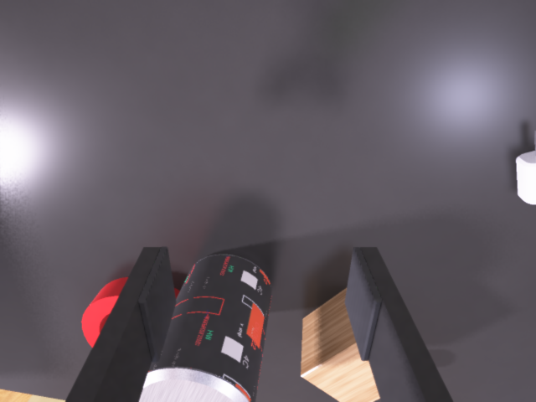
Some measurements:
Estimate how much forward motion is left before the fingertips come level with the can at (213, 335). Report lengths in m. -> 0.059 meters
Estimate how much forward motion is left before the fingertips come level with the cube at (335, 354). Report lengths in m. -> 0.075 meters
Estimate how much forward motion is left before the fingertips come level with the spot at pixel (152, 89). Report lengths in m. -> 0.145 meters
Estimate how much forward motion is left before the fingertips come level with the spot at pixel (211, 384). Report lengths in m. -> 0.031 meters
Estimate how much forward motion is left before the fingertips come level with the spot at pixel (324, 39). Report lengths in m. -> 0.130 meters
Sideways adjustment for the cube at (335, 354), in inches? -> Right: 2.0 inches
